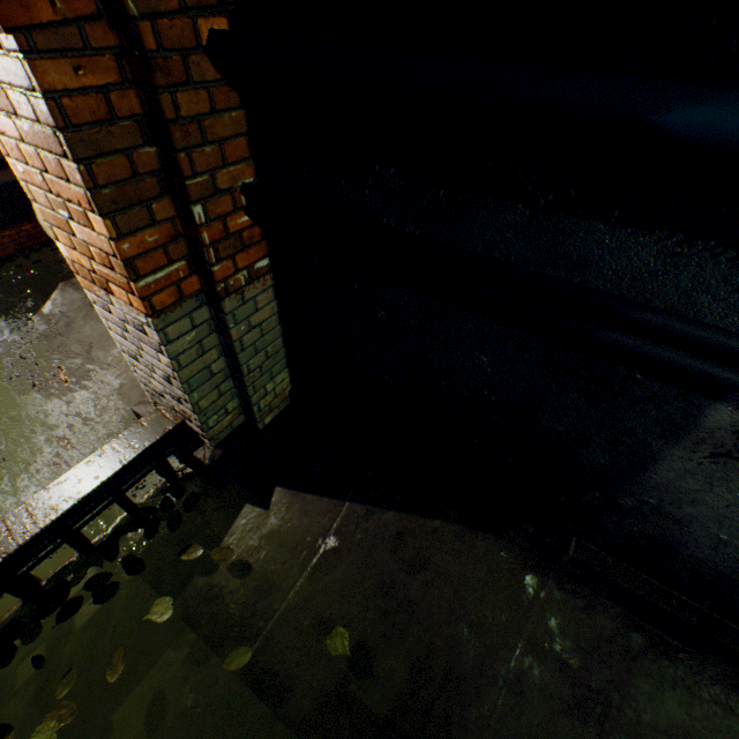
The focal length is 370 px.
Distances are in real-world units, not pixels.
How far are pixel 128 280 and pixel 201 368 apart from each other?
0.65 metres

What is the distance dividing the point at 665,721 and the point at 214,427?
287 cm

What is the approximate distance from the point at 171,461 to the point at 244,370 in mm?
1250

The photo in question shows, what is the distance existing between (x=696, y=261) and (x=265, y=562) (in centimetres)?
261

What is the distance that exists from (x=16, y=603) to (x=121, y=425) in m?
1.29

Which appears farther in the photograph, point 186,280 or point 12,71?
point 186,280

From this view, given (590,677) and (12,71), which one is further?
(590,677)

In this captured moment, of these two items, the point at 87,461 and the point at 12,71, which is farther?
the point at 87,461

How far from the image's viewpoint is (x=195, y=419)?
234 cm

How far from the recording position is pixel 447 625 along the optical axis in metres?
2.13

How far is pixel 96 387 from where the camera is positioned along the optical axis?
335cm

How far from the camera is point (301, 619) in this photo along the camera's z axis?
7.23ft

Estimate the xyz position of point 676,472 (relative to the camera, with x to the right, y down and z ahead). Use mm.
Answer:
(1215, 410, 1465)

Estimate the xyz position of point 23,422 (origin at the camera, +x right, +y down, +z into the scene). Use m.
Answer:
(-2.94, 0.45, 3.14)

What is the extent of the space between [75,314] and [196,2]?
361 centimetres

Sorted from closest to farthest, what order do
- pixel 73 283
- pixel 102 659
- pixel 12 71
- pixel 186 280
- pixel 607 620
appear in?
pixel 12 71 < pixel 186 280 < pixel 607 620 < pixel 102 659 < pixel 73 283

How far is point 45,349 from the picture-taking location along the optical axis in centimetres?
367

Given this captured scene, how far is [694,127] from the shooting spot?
77cm

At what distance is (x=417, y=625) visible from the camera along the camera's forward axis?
2.15 m

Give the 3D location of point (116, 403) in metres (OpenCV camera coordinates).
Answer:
(-2.21, 0.30, 3.22)

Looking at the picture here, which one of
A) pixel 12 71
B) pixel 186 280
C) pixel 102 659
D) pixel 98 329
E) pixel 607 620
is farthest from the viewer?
pixel 98 329

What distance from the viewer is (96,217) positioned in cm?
143

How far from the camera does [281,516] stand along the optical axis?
8.39ft
